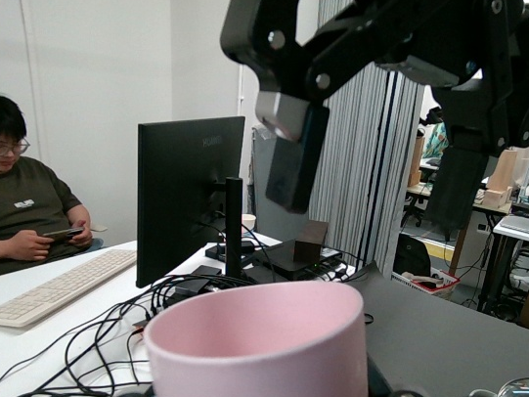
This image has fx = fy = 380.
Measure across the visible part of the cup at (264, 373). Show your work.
Actual span ≈ 5.9 cm
Opposite edges: (152, 373), (366, 373)
Span in pixels = 366 - 152 = 214 px
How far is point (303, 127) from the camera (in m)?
0.180
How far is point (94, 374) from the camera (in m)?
0.713
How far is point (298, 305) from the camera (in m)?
0.146
